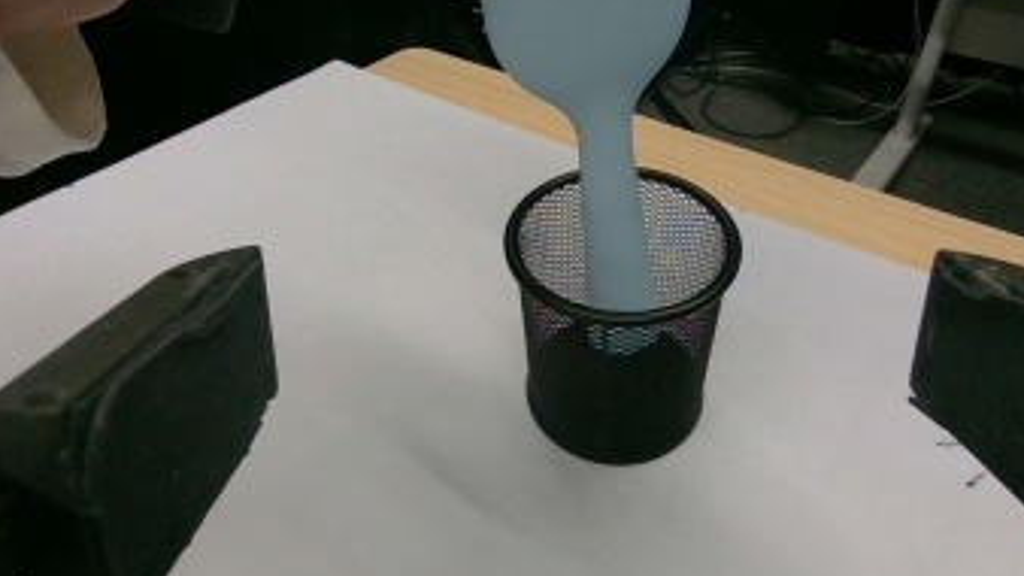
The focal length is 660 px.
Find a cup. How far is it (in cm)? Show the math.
Location: (616, 359)
Endpoints: (525, 321), (716, 313)
Size in pixels = sqrt((716 - 525)^2 + (321 - 313)^2) = 191 px
Actual size ≈ 7.1 cm
Depth = focal length * actual size / size in pixels = 660 * 7.1 / 191 = 24.5 cm
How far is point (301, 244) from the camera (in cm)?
41.1
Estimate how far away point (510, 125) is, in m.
0.510
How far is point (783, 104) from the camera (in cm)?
179.6
